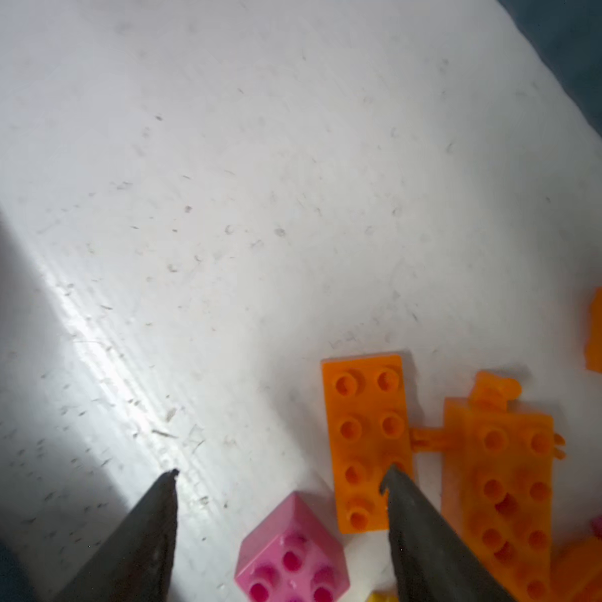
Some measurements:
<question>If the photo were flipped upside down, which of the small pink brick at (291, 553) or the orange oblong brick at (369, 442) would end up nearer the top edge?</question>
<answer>the small pink brick</answer>
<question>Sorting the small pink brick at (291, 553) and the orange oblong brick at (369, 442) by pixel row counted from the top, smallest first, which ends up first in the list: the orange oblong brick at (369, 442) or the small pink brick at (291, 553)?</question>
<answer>the orange oblong brick</answer>
